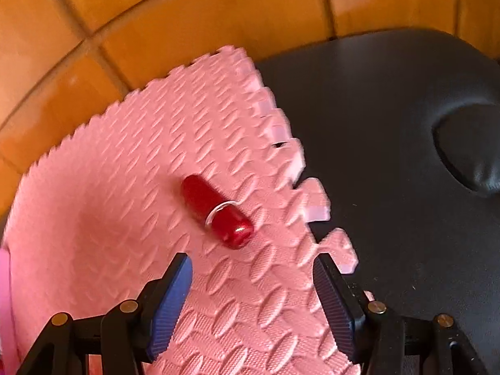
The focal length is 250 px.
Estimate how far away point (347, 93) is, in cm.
25.1
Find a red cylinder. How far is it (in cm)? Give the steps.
Pixel: (220, 214)
Opposite edges: (203, 223), (226, 198)
Apparent size = sqrt((226 - 203)^2 + (223 - 198)^2) = 34 px
Real size ≈ 2.3 cm
Distance = focal length * real size / apparent size = 250 * 2.3 / 34 = 16.9 cm
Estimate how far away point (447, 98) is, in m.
0.218
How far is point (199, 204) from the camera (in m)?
0.177
